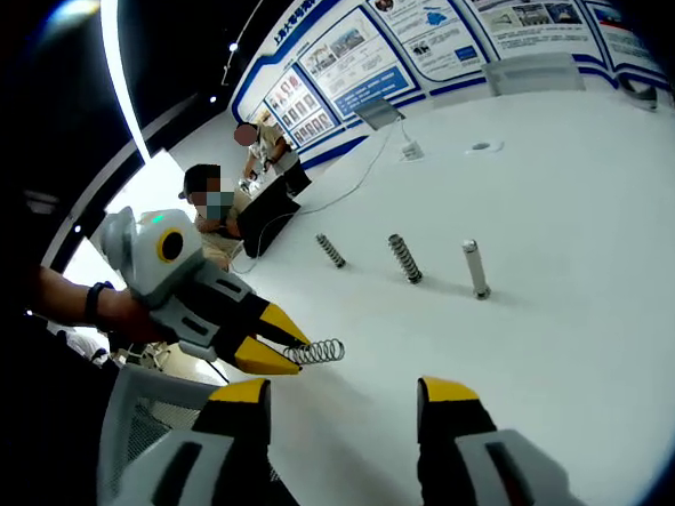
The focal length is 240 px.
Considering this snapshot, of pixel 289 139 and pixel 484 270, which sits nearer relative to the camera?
pixel 484 270

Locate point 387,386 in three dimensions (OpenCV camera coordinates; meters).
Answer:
(0.040, 0.107, 0.170)

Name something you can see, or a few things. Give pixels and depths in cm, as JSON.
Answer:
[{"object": "spring", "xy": [314, 351], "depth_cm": 16.1}, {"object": "bare pin", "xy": [474, 267], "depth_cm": 16.3}]

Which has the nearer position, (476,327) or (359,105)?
(476,327)

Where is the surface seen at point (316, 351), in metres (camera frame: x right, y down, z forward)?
(-0.015, 0.069, 0.160)

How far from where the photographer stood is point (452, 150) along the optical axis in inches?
17.43

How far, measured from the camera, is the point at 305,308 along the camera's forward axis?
0.319 m

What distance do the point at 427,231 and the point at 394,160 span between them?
1.188 feet

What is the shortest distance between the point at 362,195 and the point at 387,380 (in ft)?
1.348

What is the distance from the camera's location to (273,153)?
229.3cm

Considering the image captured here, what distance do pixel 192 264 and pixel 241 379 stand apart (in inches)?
7.40

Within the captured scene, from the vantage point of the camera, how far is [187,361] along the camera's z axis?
2157 millimetres

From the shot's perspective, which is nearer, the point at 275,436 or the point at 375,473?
the point at 375,473

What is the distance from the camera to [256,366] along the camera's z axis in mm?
150

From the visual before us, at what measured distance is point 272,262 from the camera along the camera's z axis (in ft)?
1.730

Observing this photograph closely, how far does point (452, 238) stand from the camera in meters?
0.256

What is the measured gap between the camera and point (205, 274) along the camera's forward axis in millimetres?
193

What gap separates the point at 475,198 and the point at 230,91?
4.864m
